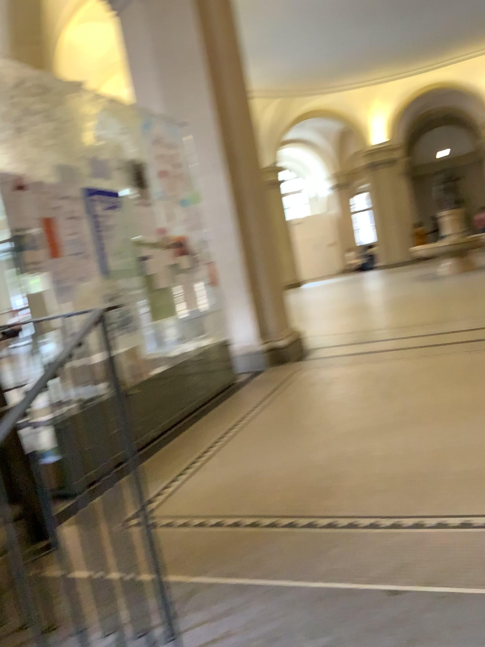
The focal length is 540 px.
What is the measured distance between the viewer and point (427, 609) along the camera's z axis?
152 cm

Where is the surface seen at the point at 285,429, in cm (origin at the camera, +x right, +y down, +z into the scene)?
(26, 67, 337)

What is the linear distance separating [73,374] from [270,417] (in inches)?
52.4

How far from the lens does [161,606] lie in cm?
152

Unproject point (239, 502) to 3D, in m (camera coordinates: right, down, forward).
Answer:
(-0.02, 0.81, 2.43)

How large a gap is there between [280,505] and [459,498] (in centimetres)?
73

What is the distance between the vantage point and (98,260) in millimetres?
3455

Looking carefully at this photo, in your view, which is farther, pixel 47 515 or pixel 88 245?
pixel 88 245

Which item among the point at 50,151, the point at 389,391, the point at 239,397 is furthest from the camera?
the point at 239,397

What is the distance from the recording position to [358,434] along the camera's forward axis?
119 inches

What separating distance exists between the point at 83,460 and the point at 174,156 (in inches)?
109

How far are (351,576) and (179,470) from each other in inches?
57.0

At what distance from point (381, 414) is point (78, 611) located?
208 centimetres

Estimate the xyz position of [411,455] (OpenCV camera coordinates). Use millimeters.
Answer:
(809, 641, 2600)

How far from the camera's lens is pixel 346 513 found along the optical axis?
7.05 ft

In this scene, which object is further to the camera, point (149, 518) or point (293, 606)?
point (149, 518)

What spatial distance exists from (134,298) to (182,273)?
85cm

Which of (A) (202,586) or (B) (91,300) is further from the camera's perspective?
(B) (91,300)

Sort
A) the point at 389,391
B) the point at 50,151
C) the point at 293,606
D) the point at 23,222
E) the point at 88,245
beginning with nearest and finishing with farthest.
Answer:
the point at 293,606
the point at 23,222
the point at 50,151
the point at 88,245
the point at 389,391

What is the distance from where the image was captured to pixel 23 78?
9.92 feet

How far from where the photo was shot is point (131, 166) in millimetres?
3977

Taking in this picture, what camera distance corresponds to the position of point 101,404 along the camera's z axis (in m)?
3.23

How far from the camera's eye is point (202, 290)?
4922 mm
